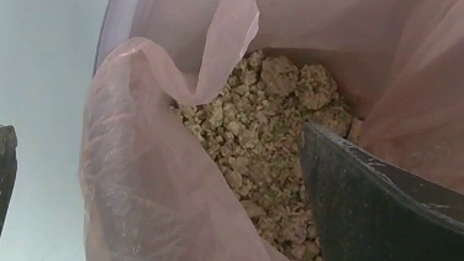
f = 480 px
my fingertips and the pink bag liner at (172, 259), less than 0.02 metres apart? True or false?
False
